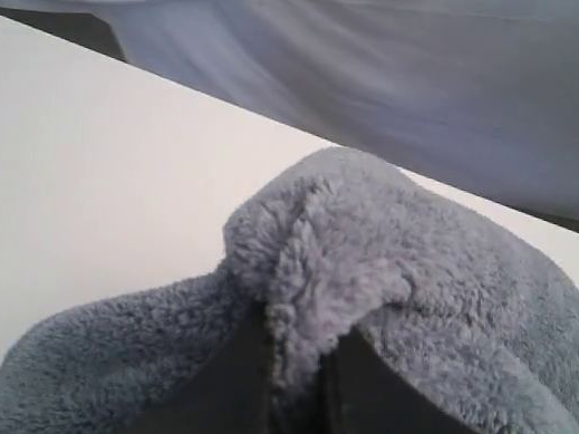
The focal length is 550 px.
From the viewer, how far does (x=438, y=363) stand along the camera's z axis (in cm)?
10.5

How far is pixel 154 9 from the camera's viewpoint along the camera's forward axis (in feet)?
4.213

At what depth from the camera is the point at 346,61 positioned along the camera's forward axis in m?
1.178

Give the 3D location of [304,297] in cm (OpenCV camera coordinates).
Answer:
(0.3, 1.5, 10.2)

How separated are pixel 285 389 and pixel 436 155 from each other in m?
1.238

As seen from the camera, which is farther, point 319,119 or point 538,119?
point 319,119

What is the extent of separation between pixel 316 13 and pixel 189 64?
420mm

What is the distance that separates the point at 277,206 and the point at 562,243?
1.499 ft

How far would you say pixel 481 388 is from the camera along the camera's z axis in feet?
0.349

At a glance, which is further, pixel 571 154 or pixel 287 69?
pixel 287 69

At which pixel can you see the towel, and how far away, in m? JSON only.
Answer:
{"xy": [377, 267], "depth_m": 0.105}

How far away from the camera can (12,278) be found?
0.547 m

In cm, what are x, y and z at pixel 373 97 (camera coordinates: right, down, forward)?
(18.6, -26.6, 122.2)

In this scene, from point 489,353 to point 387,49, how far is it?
3.511 feet

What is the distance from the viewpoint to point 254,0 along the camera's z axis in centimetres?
115.3

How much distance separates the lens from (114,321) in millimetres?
124

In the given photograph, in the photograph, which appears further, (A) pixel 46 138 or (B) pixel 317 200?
(A) pixel 46 138

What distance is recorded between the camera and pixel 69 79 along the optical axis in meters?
0.728
